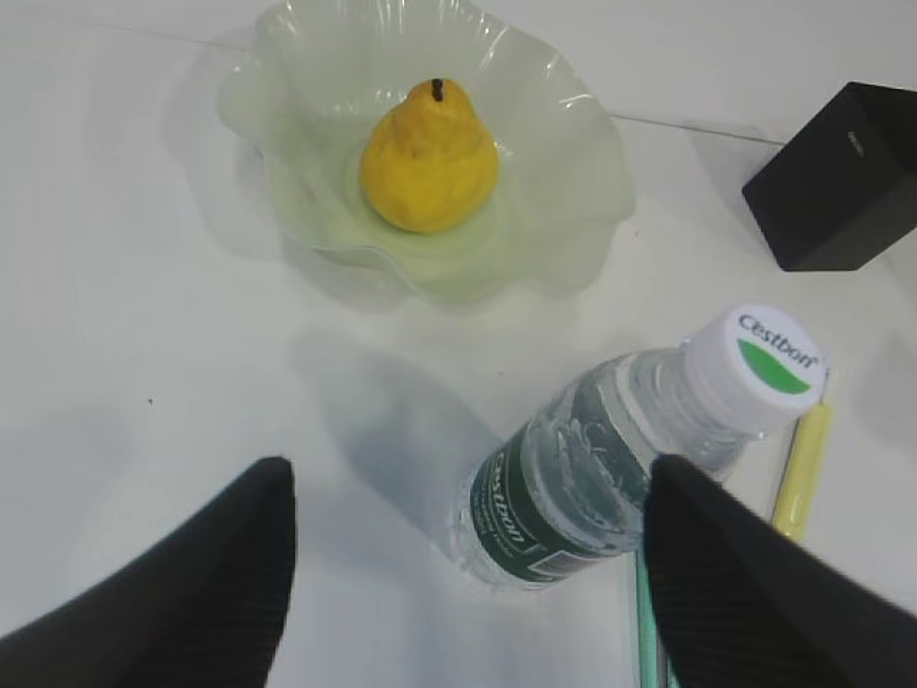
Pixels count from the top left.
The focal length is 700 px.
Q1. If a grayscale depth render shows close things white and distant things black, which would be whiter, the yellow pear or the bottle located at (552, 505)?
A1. the bottle

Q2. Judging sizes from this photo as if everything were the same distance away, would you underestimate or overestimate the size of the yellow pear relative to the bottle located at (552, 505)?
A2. underestimate

